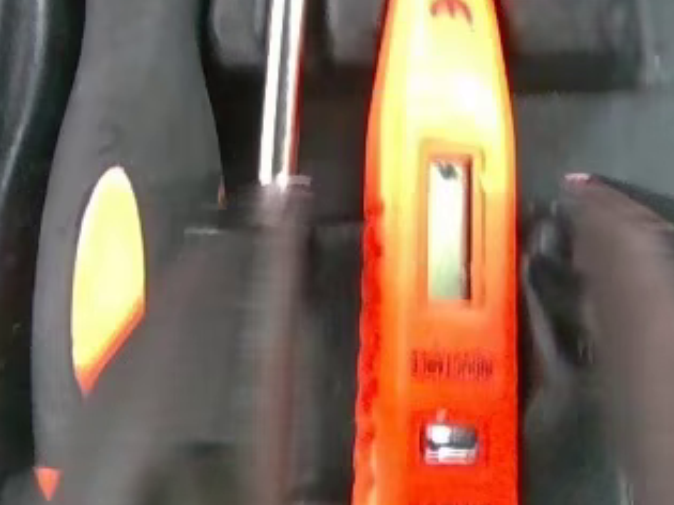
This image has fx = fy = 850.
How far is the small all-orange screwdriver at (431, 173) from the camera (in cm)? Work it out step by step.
True span ≈ 1.7 cm
Opposite edges: (366, 173), (514, 173)
Span in pixels = 514 - 366 = 148 px
Distance = focal length · true span / span in pixels = 850 · 1.7 / 148 = 9.8 cm
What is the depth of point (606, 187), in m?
0.100
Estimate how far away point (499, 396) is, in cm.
9.1
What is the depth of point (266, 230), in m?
0.093
